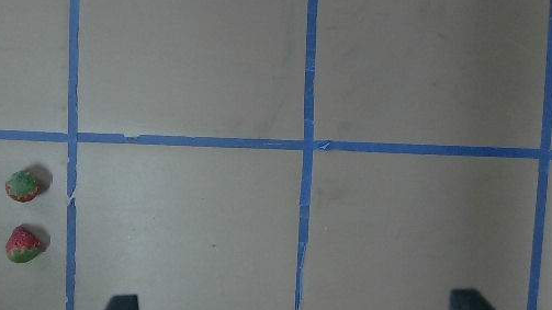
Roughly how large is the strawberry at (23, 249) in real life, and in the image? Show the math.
True size ≈ 3.0 cm
Edges: (11, 237), (32, 258)
Size in the image = √((32 - 11)² + (258 - 237)²) = 30 px
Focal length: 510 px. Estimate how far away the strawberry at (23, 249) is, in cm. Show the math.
Distance from the camera = focal length · true size / size in the image = 510 · 3.0 / 30 = 51.0 cm
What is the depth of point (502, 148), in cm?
51.3
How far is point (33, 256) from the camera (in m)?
0.53
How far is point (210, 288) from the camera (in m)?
0.54
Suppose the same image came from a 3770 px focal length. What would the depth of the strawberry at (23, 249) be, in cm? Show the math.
Distance from the camera = focal length · true size / size in the image = 3770 · 3.0 / 30 = 377.0 cm
